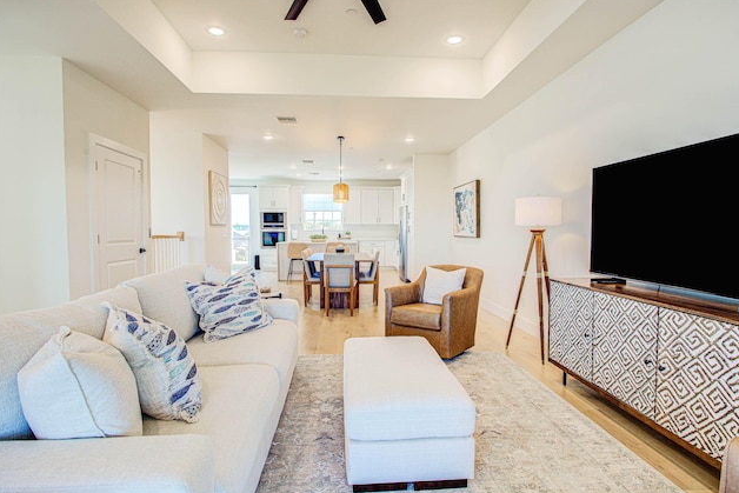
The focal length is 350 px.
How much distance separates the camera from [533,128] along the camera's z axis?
3.77 meters

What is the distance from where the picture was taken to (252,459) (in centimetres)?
128

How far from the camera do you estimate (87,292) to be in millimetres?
3264

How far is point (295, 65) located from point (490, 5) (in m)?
1.95

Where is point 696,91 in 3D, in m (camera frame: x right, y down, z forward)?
(1.89, -0.90, 2.03)

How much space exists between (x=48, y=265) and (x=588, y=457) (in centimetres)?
415

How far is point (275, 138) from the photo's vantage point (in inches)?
220

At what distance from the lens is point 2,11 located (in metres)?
2.35

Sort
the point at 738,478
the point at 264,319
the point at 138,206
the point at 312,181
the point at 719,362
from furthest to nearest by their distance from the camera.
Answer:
the point at 312,181 > the point at 138,206 > the point at 264,319 > the point at 719,362 > the point at 738,478

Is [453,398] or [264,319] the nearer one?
[453,398]

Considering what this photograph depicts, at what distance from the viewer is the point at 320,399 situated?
7.90 feet

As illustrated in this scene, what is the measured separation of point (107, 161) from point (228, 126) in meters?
1.76

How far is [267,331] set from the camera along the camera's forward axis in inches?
94.5

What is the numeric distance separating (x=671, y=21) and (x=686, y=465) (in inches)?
100

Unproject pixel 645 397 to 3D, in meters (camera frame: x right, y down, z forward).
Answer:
(1.49, 0.81, 1.89)

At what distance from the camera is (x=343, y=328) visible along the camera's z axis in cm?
413

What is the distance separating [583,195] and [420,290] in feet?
5.44

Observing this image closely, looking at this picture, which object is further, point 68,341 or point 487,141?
point 487,141

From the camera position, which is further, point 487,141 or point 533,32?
point 487,141

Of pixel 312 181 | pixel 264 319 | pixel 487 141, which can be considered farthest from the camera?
pixel 312 181

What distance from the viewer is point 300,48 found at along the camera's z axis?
3.62m

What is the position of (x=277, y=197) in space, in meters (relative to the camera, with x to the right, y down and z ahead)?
(-2.57, -1.37, 9.83)

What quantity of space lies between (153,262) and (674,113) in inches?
206
